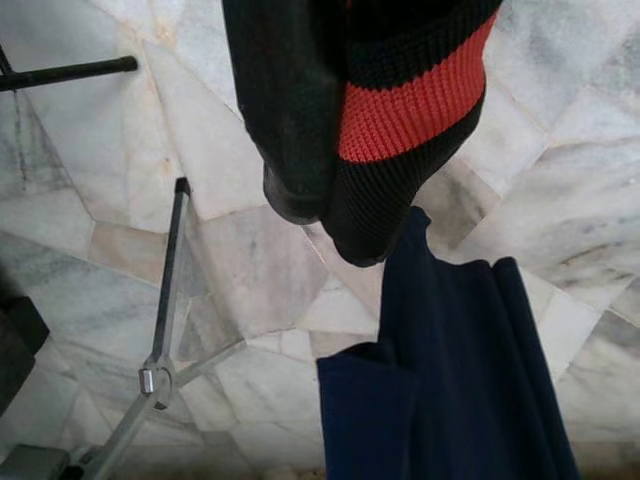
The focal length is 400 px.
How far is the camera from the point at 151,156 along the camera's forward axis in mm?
744

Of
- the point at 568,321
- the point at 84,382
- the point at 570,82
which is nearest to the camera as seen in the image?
the point at 570,82

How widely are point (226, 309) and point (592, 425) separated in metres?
0.91

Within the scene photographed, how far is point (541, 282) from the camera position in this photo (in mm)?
792

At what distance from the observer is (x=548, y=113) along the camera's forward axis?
63.6 cm

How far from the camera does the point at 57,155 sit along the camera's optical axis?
0.77m

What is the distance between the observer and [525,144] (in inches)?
26.09

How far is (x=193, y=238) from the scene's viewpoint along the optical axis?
82.2 centimetres

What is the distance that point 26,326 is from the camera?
925mm

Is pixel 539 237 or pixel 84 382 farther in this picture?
pixel 84 382

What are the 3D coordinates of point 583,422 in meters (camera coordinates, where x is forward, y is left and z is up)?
(0.962, -0.626, -0.423)

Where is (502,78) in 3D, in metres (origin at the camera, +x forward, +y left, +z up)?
(0.618, -0.278, 0.255)

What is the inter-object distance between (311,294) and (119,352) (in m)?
0.53

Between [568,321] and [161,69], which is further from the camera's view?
[568,321]

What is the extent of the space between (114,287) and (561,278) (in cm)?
93.9

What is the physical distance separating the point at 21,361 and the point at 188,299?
39.8cm

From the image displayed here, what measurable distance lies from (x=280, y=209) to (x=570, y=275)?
2.786ft

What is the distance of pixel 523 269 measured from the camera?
78.0cm

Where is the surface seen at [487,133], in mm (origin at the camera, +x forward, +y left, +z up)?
(659, -271, 182)

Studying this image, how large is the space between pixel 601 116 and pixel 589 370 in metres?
0.56

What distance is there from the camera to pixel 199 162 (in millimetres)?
738

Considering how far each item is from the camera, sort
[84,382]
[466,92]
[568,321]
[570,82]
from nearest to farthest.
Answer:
[466,92] → [570,82] → [568,321] → [84,382]

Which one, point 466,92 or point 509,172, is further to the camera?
point 509,172
